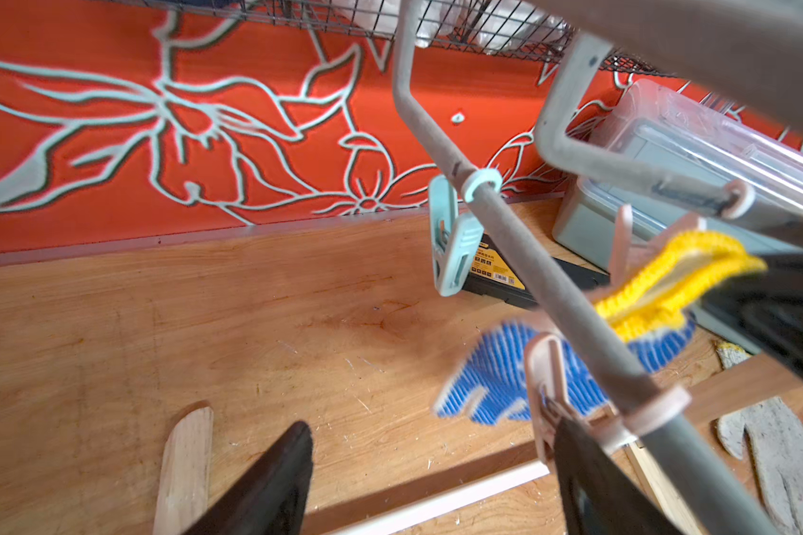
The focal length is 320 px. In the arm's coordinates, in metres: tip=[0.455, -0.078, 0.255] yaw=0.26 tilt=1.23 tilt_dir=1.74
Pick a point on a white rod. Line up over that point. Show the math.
White rod: at (414, 514)
Going straight down, the gripper lands at: (366, 521)
Gap right in the image ≈ 0.040 m
Gap up in the image ≈ 0.005 m
Image right, in the arm's axes = (cos(yaw), sin(yaw)) = (cos(0.26), sin(0.26)) = (0.966, 0.257)
Image up, in the arm's axes = (-sin(yaw), cos(yaw)) = (-0.257, 0.966)
Move = gap right × image right + gap up × image up = 0.040 × (0.966, 0.257) + 0.005 × (-0.257, 0.966) = (0.037, 0.015) m
Goal = tip + move = (0.455, -0.078) + (0.037, 0.015) = (0.492, -0.063) m
Length of the move = √(0.037² + 0.015²) = 0.040 m
Lined up before the move (within 0.02 m)? 0.040 ≥ 0.02, so no
